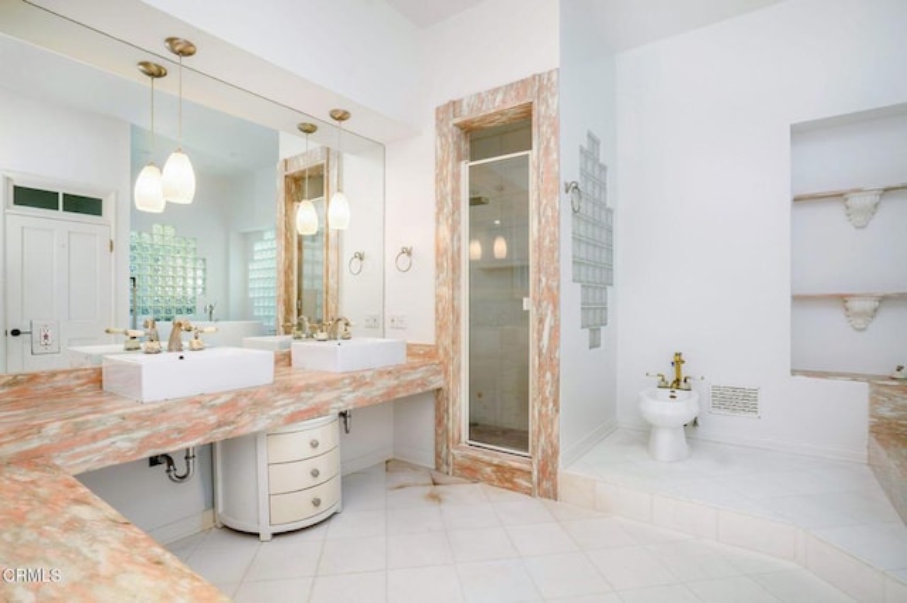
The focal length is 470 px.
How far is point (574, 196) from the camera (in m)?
2.896
